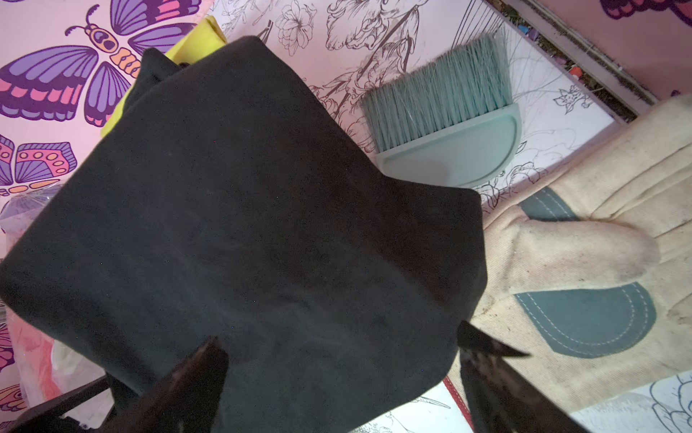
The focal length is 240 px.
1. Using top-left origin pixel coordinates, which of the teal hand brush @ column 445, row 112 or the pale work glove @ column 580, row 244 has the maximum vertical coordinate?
the pale work glove
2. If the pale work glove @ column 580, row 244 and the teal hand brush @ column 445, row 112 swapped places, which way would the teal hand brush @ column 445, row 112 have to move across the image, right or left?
right
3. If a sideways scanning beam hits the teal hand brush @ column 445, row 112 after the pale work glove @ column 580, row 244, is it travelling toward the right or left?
left
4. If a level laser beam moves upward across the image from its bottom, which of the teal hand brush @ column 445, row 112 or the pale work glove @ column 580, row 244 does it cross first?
the pale work glove
